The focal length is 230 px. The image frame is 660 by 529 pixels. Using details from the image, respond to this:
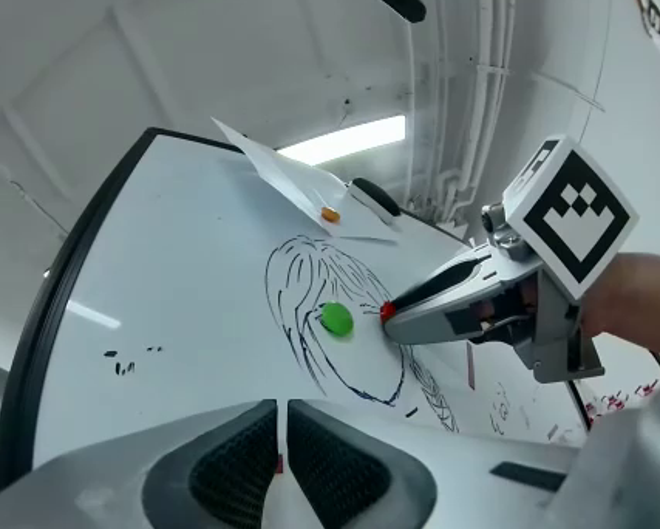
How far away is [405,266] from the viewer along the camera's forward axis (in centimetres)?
35.6

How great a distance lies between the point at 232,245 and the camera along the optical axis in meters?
0.190

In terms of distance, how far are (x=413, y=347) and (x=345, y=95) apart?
8.034 ft

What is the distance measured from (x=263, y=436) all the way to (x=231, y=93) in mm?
2380

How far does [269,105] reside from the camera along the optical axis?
6.177ft

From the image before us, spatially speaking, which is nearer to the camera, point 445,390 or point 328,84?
point 445,390

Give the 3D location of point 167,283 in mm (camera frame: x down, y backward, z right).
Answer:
(11, -128, -105)

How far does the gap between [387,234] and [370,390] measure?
0.292 m

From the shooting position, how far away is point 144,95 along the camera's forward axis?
138.4 centimetres

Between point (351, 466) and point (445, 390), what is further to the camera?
point (445, 390)

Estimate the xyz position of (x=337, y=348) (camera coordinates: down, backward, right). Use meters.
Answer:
(0.063, -0.171, 0.007)

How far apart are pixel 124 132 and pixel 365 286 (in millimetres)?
2551

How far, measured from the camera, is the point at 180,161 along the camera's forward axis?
0.805ft

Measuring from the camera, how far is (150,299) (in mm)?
114

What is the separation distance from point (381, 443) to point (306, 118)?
2480 mm

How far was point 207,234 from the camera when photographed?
7.17 inches

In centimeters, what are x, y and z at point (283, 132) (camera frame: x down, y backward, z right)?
(-128.3, -209.0, -39.8)

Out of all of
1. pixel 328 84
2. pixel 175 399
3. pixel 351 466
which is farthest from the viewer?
pixel 328 84

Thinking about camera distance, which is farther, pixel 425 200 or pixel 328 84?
pixel 425 200

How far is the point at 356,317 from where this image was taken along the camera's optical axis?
0.210 metres

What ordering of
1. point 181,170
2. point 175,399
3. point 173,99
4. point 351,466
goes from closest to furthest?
point 351,466 → point 175,399 → point 181,170 → point 173,99

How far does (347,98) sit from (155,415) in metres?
2.581

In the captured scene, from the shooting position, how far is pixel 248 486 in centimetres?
6.3
